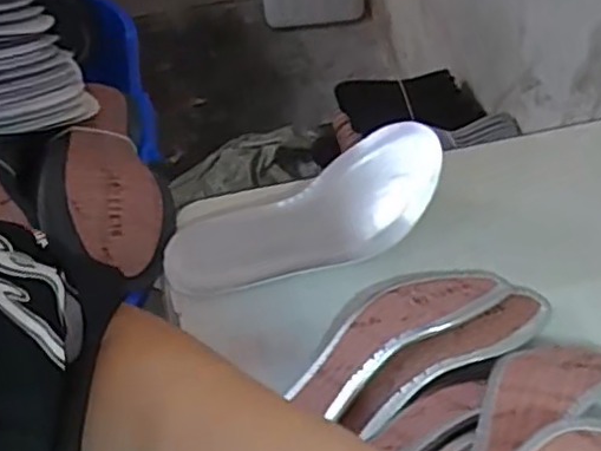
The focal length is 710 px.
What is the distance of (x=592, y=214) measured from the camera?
23.75 inches

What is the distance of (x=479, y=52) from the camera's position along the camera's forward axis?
118.2cm

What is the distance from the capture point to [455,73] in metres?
1.225

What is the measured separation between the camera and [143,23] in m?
1.965

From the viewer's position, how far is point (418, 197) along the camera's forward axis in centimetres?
57.7

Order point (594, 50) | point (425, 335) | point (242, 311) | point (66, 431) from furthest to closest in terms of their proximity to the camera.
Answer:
point (594, 50) > point (242, 311) > point (425, 335) > point (66, 431)

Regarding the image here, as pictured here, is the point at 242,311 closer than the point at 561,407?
No

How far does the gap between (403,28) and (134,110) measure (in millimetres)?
946

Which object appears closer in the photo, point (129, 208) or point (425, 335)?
point (425, 335)

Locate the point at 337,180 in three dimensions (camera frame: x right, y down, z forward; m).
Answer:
(0.032, -0.040, 0.620)

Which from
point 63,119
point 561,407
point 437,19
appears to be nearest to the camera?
point 561,407

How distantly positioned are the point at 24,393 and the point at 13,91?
0.402 m

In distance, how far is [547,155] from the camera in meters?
0.631

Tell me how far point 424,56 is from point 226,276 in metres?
0.942

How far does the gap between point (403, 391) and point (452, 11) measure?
0.918 metres

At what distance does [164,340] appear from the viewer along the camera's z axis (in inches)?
14.22

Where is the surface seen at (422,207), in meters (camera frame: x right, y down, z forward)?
(0.099, -0.015, 0.577)

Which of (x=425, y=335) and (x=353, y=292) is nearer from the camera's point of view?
(x=425, y=335)

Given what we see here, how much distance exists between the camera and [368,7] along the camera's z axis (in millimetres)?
1700

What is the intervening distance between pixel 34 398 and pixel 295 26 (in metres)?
1.631

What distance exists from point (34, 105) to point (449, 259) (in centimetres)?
38.4

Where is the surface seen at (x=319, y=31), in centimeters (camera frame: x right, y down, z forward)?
(4.8, -48.2, 176.0)

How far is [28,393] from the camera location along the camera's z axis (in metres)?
0.288
